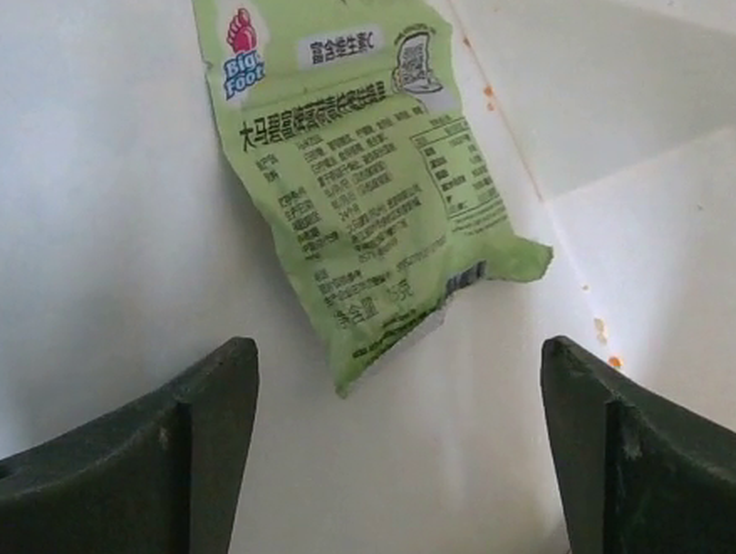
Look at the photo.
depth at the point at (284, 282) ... 6.4 in
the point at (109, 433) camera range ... 3.7 in
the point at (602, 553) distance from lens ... 4.1 in
